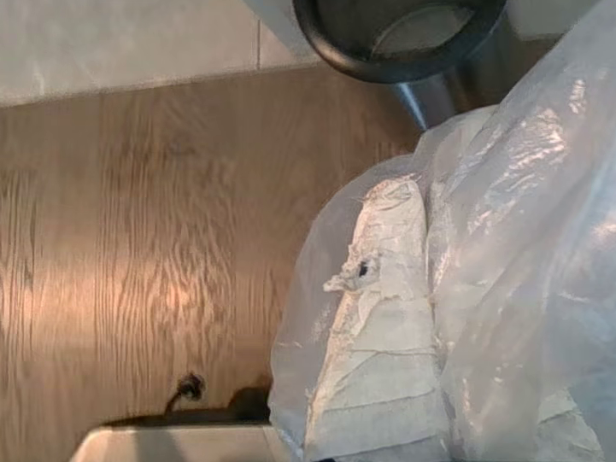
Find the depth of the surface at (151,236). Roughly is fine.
37 in
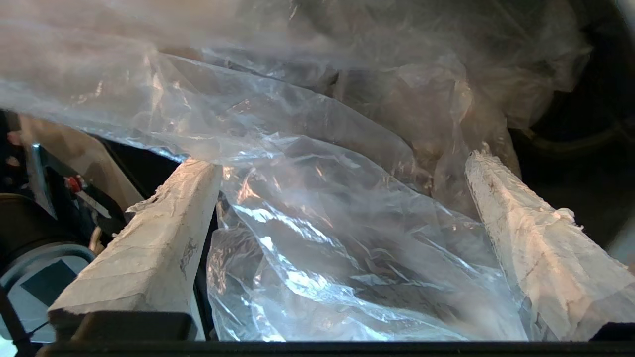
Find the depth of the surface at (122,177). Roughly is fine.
16 in
